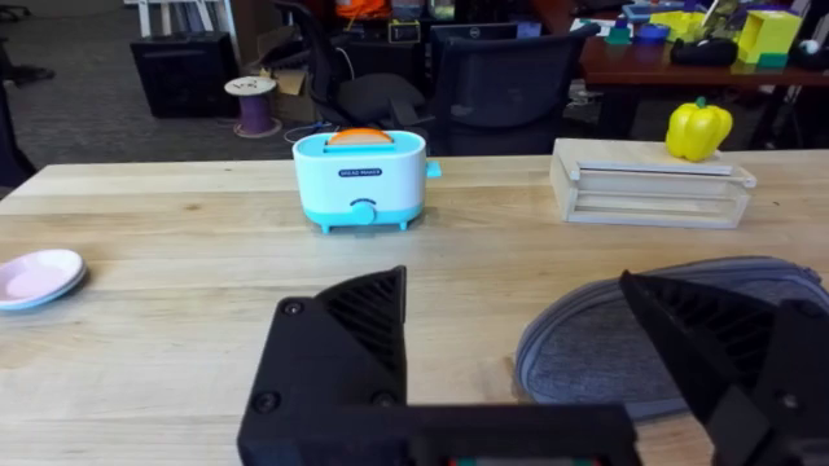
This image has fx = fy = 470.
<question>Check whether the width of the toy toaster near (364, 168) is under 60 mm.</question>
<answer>no</answer>
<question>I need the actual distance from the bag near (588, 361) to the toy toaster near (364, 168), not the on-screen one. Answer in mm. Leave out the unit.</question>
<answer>279</answer>
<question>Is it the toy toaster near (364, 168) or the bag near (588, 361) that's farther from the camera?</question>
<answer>toy toaster</answer>
